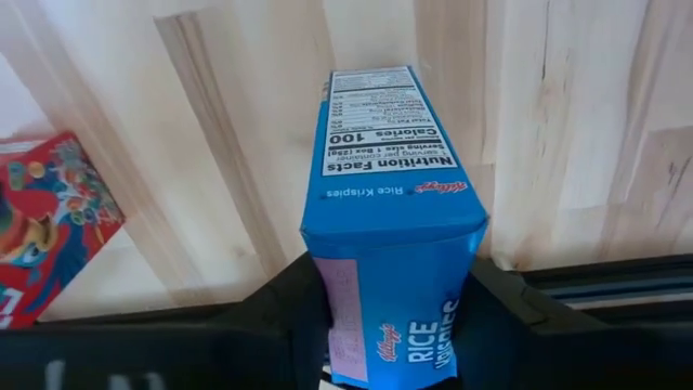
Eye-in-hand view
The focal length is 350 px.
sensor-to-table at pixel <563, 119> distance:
17.8 cm
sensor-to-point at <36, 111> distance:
17.4 cm
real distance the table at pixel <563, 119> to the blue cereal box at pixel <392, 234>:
15.4 cm
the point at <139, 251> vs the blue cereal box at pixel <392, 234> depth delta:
15.1 cm
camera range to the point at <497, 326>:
7.1 cm
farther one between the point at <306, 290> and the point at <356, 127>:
the point at <356, 127>
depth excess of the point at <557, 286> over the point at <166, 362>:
20.1 cm
